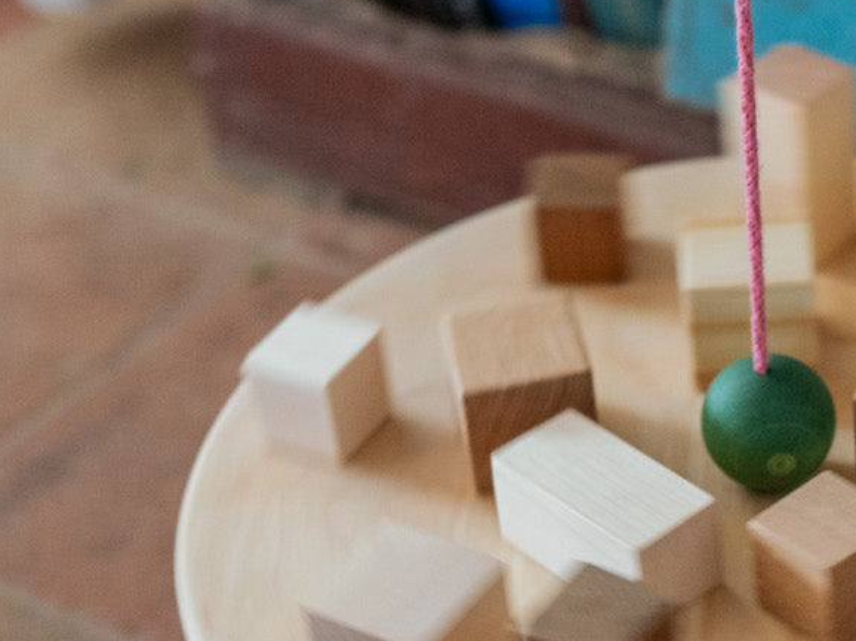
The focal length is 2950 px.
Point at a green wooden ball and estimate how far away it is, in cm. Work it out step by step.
Location: (769, 424)
Endpoints: (769, 357), (772, 493)
Size in the image = sqrt((772 - 769)^2 + (493 - 357)^2) = 136 px
Real size: about 4.1 cm
Depth = focal length * real size / size in the image = 2950 * 4.1 / 136 = 88.9 cm
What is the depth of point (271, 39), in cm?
148.7
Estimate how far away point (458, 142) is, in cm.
145.3
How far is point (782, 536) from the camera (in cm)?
85.4
